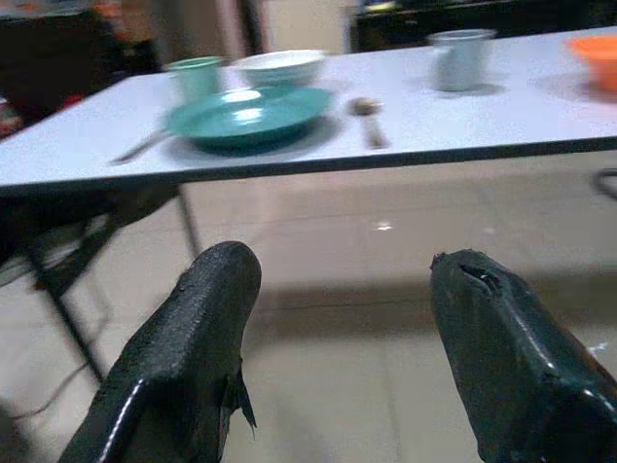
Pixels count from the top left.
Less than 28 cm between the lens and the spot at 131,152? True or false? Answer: false
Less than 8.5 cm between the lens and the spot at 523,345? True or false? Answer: true
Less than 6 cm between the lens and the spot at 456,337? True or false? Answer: false
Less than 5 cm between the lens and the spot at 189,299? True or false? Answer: false
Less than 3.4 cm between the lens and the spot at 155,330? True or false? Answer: false
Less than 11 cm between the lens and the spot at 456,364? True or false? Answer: true
